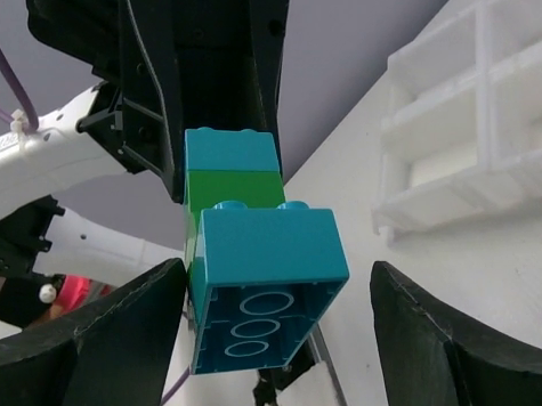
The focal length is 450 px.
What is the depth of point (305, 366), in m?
0.58
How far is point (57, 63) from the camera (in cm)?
66.2
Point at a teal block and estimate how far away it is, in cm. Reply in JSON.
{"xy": [211, 151], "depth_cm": 15.3}
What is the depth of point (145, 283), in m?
0.12
